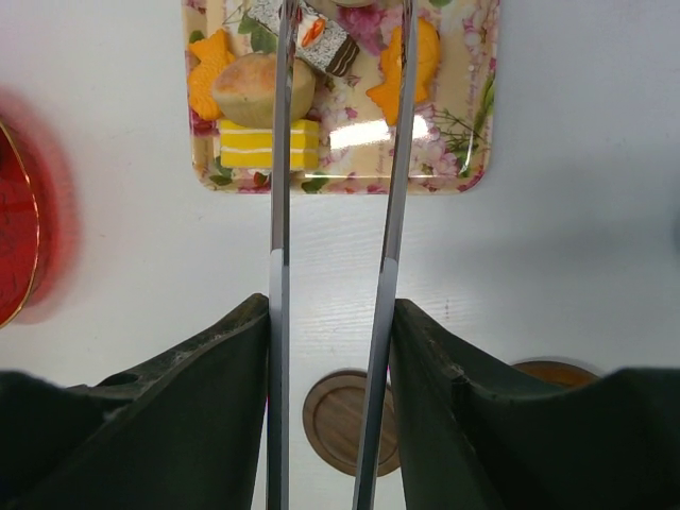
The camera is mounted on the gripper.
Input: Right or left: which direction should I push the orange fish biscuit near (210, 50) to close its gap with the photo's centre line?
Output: right
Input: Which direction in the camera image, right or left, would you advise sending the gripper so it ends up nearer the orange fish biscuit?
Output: left
